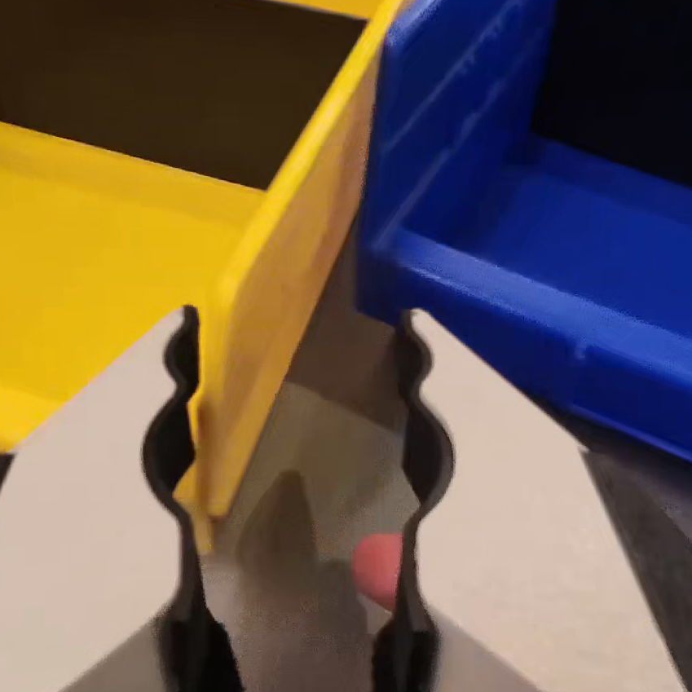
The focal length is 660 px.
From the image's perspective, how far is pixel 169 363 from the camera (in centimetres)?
11.3

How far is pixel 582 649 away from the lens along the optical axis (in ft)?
0.219

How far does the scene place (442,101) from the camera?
0.641 feet

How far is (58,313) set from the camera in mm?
224

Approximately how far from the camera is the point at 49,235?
0.246m

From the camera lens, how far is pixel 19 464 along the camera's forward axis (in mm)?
88

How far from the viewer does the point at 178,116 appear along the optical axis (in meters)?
0.245

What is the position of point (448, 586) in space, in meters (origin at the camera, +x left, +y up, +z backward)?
(-0.011, -0.027, -0.073)

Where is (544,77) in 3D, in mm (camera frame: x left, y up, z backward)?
(-80, 109, -283)

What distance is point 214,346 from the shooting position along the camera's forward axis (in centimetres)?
12.1

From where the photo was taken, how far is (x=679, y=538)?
8.1 cm
